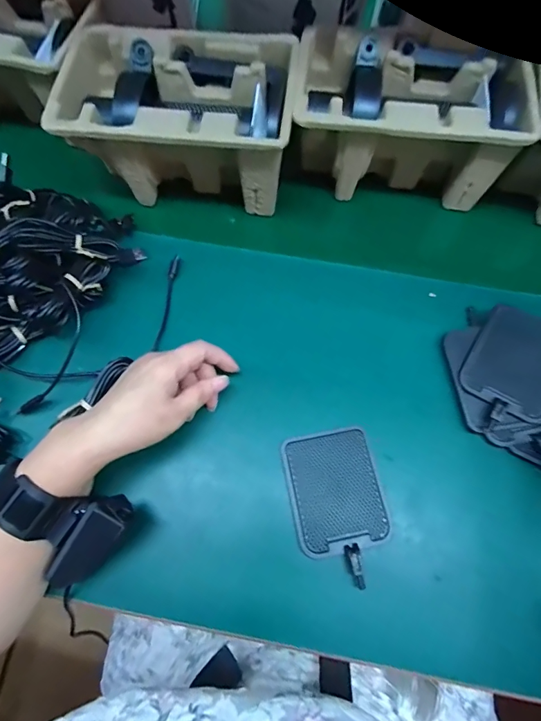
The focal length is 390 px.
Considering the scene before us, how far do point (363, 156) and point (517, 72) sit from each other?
0.172 m

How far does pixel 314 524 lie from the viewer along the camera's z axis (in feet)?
1.068

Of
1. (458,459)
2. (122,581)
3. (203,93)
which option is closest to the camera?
(122,581)

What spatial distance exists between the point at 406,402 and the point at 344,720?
0.262 metres

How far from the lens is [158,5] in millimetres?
515

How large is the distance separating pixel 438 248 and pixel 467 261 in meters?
0.040

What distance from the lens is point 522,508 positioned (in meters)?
0.346

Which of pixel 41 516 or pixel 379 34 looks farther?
pixel 379 34

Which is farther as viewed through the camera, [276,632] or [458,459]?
[458,459]

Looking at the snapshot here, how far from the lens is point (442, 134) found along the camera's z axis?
1.173ft

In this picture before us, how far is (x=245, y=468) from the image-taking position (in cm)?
37.7

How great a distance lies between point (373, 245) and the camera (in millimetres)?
523

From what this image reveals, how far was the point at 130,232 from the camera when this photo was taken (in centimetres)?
43.1

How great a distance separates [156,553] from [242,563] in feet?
0.253

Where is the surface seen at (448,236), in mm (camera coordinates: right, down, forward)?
(226, -157, 495)

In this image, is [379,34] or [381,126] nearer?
[381,126]

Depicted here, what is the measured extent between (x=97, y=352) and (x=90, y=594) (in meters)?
0.223

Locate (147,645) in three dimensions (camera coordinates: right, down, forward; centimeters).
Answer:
(-12.2, 28.2, 38.8)

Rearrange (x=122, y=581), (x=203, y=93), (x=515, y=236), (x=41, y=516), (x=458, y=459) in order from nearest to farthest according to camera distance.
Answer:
(x=41, y=516) < (x=122, y=581) < (x=458, y=459) < (x=203, y=93) < (x=515, y=236)

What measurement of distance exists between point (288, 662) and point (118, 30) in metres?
0.597

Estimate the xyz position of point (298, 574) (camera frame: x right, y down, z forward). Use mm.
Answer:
(25, 193, 352)

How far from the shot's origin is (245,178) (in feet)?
1.290

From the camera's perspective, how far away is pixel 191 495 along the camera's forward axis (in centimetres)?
35.7
